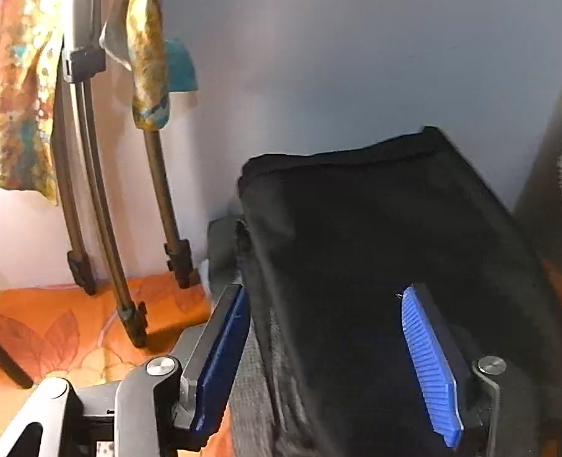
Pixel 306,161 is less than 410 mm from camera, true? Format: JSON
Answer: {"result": true}
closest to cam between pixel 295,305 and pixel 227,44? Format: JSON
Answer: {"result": "pixel 295,305"}
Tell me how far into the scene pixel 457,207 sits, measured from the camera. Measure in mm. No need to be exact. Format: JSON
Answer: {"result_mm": 261}
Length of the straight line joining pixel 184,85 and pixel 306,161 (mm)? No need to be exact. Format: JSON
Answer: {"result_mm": 112}
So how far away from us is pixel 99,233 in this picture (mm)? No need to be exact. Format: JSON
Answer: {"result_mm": 254}
